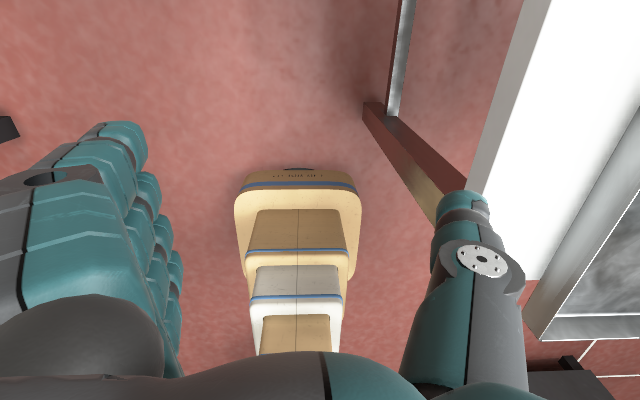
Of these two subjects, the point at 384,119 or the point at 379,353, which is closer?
the point at 384,119

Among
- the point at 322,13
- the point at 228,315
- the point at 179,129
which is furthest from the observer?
the point at 228,315

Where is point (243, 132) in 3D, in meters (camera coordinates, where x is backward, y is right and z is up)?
(-1.141, -0.309, 0.272)

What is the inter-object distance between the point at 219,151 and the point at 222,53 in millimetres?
370

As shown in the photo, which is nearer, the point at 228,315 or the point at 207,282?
the point at 207,282

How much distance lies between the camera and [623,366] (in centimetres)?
219.8

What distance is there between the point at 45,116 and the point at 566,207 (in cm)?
156.7

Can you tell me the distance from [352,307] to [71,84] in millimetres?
1675

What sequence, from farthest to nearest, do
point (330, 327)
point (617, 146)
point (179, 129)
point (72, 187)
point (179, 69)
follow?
point (179, 129) > point (179, 69) > point (330, 327) > point (617, 146) > point (72, 187)

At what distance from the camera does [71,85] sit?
102.6cm

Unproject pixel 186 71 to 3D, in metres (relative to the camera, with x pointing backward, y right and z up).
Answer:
(-1.020, -0.482, 0.464)

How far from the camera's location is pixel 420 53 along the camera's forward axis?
1025 mm

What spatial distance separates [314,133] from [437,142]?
0.524 m

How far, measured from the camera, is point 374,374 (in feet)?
0.112

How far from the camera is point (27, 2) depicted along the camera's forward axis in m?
0.900

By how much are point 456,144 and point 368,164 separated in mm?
381

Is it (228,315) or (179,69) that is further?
(228,315)

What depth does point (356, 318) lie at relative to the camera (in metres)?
1.760

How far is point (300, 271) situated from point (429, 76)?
0.855m

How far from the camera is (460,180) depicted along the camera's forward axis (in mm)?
510

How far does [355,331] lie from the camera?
1826 mm

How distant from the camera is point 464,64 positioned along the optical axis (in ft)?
3.446

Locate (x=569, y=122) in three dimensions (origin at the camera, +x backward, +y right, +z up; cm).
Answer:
(-29.7, 26.2, 8.1)
